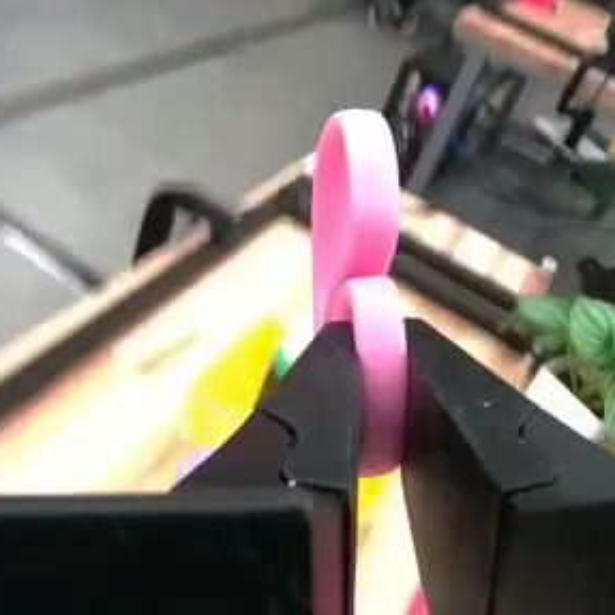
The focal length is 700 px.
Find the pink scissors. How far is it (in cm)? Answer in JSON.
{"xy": [358, 161], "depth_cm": 10.0}
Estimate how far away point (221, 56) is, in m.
3.35
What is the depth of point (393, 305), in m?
0.10
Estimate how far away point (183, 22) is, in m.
3.56
